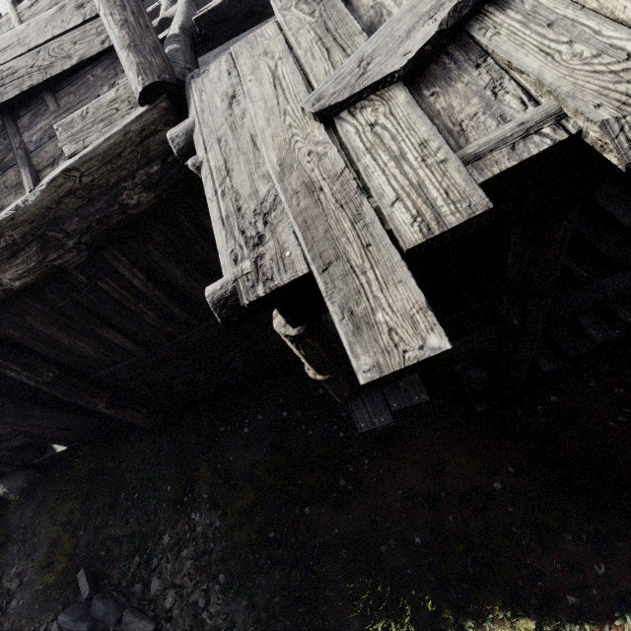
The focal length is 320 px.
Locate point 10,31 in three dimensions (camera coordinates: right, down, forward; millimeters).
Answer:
(-3582, -3339, 3703)

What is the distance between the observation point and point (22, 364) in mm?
5234

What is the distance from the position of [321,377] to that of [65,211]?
3613 millimetres

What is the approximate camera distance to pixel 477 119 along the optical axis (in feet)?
5.98

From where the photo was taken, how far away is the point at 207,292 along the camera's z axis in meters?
2.14

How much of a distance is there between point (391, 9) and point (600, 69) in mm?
1601

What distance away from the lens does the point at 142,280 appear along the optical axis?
15.3ft

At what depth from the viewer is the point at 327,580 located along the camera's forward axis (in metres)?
5.09

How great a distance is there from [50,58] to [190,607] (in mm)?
8244

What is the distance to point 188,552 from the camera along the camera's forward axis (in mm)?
6004

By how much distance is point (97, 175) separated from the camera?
3.53 metres

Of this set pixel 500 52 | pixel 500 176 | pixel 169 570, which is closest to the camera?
pixel 500 176

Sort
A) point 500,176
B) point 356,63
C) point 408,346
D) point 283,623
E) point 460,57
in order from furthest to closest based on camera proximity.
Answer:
1. point 283,623
2. point 356,63
3. point 460,57
4. point 500,176
5. point 408,346

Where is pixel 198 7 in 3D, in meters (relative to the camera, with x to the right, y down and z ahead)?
(-2.67, -7.03, 7.20)

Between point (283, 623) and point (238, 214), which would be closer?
point (238, 214)

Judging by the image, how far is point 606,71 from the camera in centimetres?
157

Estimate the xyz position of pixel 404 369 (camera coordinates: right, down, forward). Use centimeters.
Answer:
(44, 27, 157)

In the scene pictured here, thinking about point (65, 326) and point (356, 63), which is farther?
point (65, 326)

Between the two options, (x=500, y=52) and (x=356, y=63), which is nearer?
(x=500, y=52)

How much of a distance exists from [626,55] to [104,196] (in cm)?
453

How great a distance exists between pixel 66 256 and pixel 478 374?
19.6ft

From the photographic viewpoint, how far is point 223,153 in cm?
253

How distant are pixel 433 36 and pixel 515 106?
723mm
